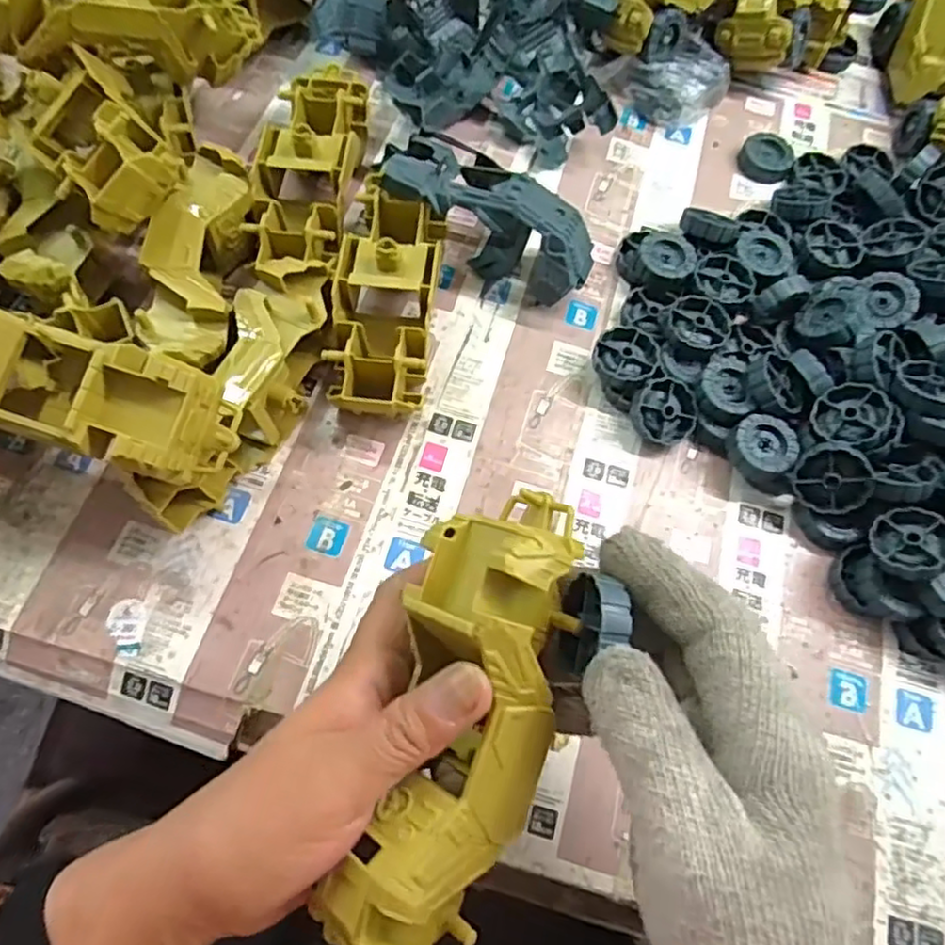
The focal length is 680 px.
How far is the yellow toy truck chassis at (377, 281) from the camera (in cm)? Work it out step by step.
Edge pixels: (374, 174), (344, 411)
Real span: about 14.2 cm
Span in the image = sqrt((374 - 344)^2 + (411 - 174)^2) = 239 px
Depth = focal length * real span / span in the image = 680 * 14.2 / 239 = 40.4 cm
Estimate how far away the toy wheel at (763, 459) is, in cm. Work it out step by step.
Edge pixels: (764, 414), (764, 493)
Real span: about 4.7 cm
Span in the image = 493 - 414 = 79 px
Depth = focal length * real span / span in the image = 680 * 4.7 / 79 = 40.5 cm
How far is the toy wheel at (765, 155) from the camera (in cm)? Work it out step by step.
Edge pixels: (736, 158), (795, 158)
Real span: about 4.4 cm
Span in the image = 795 - 736 = 59 px
Depth = focal length * real span / span in the image = 680 * 4.4 / 59 = 50.7 cm
